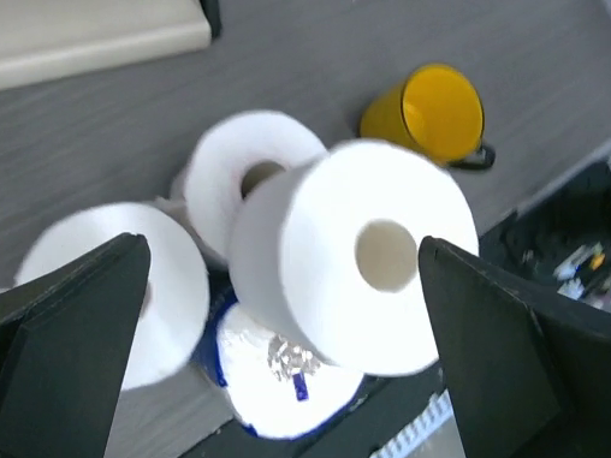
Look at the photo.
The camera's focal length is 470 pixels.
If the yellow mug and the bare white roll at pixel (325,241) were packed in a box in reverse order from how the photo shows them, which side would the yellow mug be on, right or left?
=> left
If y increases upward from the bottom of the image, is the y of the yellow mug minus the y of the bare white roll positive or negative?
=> positive
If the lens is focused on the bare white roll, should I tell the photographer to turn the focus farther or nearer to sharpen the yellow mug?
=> farther
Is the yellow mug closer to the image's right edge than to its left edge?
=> yes
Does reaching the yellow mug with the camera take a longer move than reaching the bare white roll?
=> yes
